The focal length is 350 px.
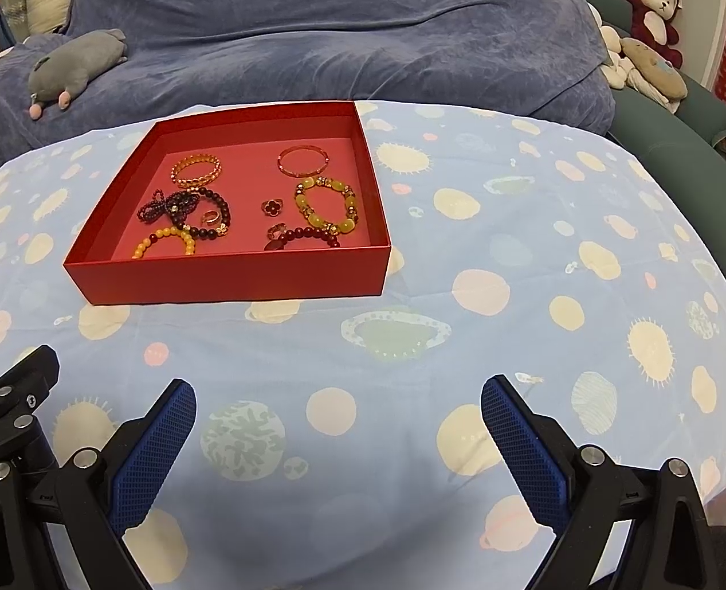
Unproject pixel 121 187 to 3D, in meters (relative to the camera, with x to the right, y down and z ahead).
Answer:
(-0.231, -0.103, 0.273)

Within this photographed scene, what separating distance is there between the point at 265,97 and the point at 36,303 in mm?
761

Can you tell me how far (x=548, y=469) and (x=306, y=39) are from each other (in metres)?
1.146

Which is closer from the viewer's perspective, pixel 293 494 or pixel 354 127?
pixel 293 494

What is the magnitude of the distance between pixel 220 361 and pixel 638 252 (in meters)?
0.425

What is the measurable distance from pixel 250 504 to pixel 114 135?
563 millimetres

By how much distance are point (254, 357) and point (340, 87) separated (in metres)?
0.808

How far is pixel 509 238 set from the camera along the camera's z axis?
0.303 metres

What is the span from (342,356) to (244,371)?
0.064 metres

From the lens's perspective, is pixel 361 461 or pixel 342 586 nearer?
pixel 342 586

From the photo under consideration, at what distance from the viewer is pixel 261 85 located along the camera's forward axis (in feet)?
2.507

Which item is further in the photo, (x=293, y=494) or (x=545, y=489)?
(x=293, y=494)

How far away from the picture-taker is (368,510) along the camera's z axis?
167 millimetres

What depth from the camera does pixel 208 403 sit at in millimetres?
198

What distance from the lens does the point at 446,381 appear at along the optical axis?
0.217 metres

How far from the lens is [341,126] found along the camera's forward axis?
1.249 ft

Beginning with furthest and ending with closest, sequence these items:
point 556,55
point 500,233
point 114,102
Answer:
point 556,55
point 114,102
point 500,233

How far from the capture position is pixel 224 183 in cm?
33.4

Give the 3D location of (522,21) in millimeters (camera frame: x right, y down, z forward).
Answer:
(595, -962, 893)

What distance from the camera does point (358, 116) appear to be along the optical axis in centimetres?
33.3

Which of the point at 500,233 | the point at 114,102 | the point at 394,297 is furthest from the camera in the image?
the point at 114,102

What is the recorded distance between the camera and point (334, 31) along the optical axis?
0.958 meters

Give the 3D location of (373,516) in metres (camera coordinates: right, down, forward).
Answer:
(0.007, 0.119, 0.165)
